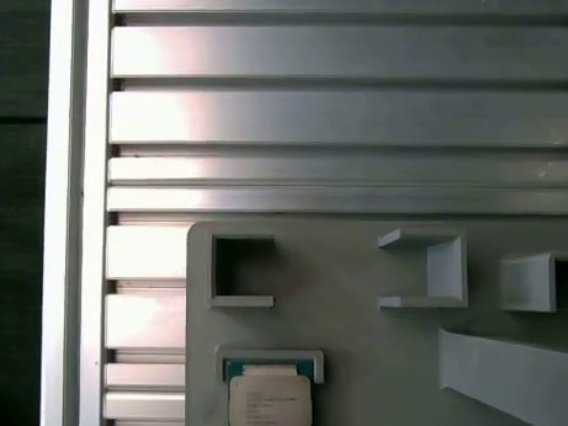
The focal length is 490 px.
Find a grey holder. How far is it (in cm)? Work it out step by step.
Location: (553, 281)
Opposite edges: (553, 253), (554, 310)
Apparent span = sqrt((554 - 553)^2 + (310 - 253)^2) = 57 px
Real span ≈ 2.8 cm
Distance = focal length * real span / apparent span = 490 * 2.8 / 57 = 24.1 cm
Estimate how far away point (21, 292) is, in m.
1.13
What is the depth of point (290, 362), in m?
0.26
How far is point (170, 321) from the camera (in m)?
0.28
